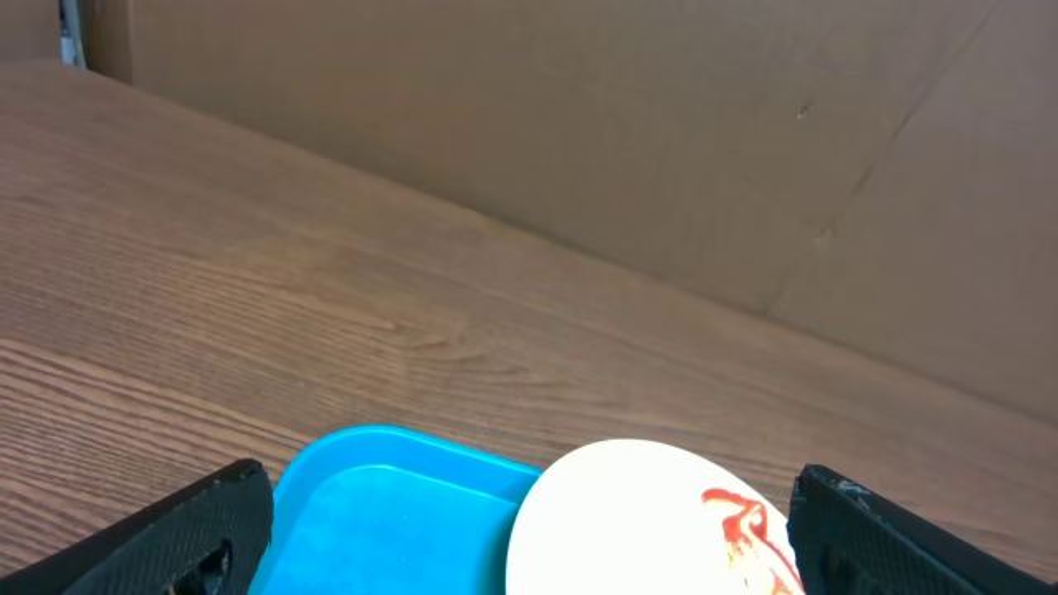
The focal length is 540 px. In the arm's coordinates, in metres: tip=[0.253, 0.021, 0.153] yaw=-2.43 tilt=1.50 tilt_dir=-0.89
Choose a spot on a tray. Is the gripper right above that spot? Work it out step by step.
Tray: pixel (399, 501)
Going straight down, the gripper lands: below the image
Offset right in the image ≈ -0.010 m
Offset up in the image ≈ 0.118 m
Image right, in the arm's axes = (cos(yaw), sin(yaw)) = (cos(-2.43), sin(-2.43)) = (-0.757, -0.653)
Image up, in the arm's axes = (-sin(yaw), cos(yaw)) = (0.653, -0.757)
Move = offset right * image right + offset up * image up = -0.010 * (-0.757, -0.653) + 0.118 * (0.653, -0.757) = (0.085, -0.083) m
Goal = tip + move = (0.253, 0.021) + (0.085, -0.083) = (0.338, -0.062) m
Distance to move = sqrt(0.085^2 + (-0.083)^2) = 0.119 m
Lined up (within 0.02 m)? 0.119 >= 0.02, so no
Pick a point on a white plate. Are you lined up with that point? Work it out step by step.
White plate: pixel (640, 521)
Going straight down, the gripper lands: below the image
Offset right in the image ≈ 0.122 m
Offset up in the image ≈ 0.130 m
Image right, in the arm's axes = (cos(yaw), sin(yaw)) = (cos(-2.43), sin(-2.43)) = (-0.757, -0.653)
Image up, in the arm's axes = (-sin(yaw), cos(yaw)) = (0.653, -0.757)
Move = offset right * image right + offset up * image up = 0.122 * (-0.757, -0.653) + 0.130 * (0.653, -0.757) = (-0.007, -0.178) m
Goal = tip + move = (0.253, 0.021) + (-0.007, -0.178) = (0.246, -0.157) m
Distance to move = sqrt((-0.007)^2 + (-0.178)^2) = 0.178 m
Lined up (within 0.02 m)? 0.178 >= 0.02, so no
